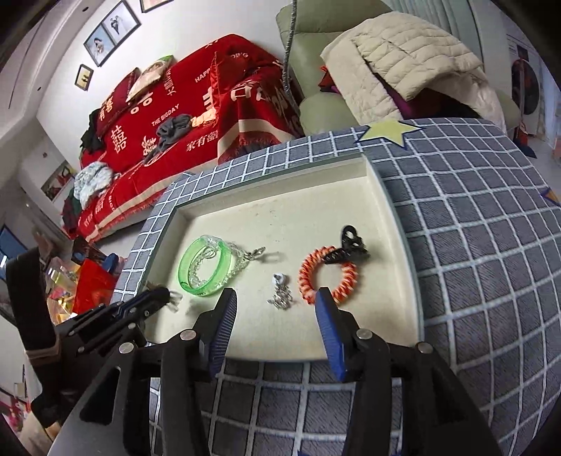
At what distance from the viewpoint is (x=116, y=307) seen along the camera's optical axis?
0.157 m

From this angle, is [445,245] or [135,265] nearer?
[445,245]

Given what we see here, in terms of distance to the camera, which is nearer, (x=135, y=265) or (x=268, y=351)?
(x=268, y=351)

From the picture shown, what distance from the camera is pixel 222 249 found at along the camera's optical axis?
0.228 m

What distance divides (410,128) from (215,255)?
1.182 ft

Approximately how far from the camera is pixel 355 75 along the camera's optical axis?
0.446 metres

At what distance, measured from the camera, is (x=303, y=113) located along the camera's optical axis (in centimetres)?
62.6

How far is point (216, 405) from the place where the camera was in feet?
0.482

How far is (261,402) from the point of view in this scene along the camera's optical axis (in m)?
0.139

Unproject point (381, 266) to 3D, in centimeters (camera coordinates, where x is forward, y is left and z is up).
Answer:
(17.2, -9.4, -2.3)

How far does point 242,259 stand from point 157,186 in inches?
45.03

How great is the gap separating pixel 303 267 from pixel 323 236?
0.145ft

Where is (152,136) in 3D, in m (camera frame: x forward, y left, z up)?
(1.405, 0.990, 0.838)

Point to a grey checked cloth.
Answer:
(473, 245)

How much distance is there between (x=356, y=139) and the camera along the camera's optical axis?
0.986 ft

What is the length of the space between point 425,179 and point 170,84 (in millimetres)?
1717

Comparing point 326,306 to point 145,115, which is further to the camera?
point 145,115

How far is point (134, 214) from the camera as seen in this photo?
52.67 inches
